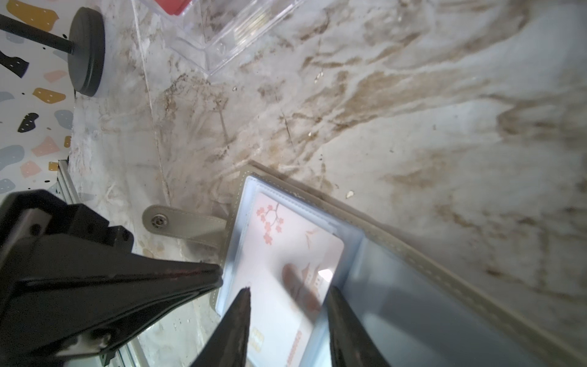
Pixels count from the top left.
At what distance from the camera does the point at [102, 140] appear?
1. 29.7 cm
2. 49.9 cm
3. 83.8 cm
1
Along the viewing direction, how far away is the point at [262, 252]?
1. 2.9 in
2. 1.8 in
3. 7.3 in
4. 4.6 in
4
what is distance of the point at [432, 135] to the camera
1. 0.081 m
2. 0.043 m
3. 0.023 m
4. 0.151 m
1
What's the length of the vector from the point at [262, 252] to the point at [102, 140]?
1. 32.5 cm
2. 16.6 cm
1
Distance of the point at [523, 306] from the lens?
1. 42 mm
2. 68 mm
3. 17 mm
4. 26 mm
2
